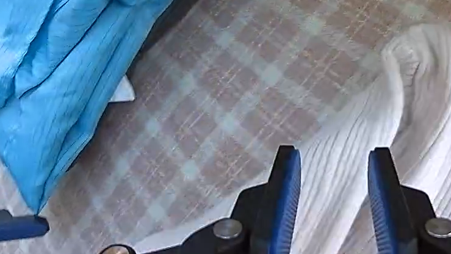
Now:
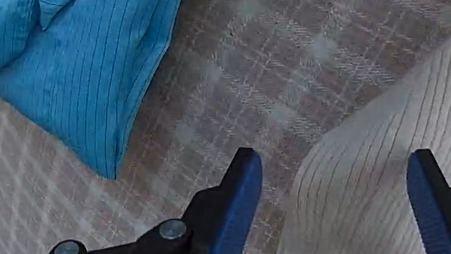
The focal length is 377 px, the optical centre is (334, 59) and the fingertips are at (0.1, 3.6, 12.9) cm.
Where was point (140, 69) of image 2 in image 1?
[68, 148]
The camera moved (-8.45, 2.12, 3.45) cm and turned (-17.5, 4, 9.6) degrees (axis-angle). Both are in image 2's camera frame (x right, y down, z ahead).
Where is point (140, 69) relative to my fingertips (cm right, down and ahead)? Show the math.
In image 1: (68, 148)
Lens distortion: too large to triangulate
Estimated depth: about 15.2 cm
Right of the camera: about -8.6 cm
Down from the camera: about 0.4 cm
Offset = (right, down, depth) - fingertips = (-8.6, 0.4, 15.2) - (0.1, 3.6, 12.9) = (-8.7, -3.2, 2.3) cm
Between the fingers? no
